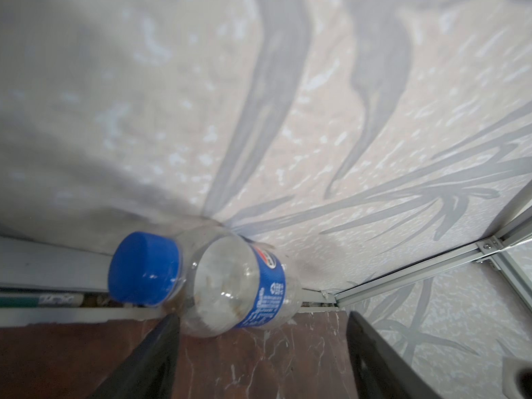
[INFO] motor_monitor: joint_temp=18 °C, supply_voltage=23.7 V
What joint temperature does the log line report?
18 °C
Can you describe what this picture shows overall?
A clear plastic bottle lies on its side on a brown surface, close to a wall covered in pale wallpaper with a grey leaf pattern. Two dark gripper fingers reach in from the bottom edge, and a metal frame runs along the right side.
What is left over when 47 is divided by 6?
The remainder is 5, because 6 times 7 is 42.
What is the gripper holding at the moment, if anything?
Nothing; its fingers are apart and empty.
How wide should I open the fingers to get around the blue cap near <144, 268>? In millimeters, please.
About 31 millimetres.
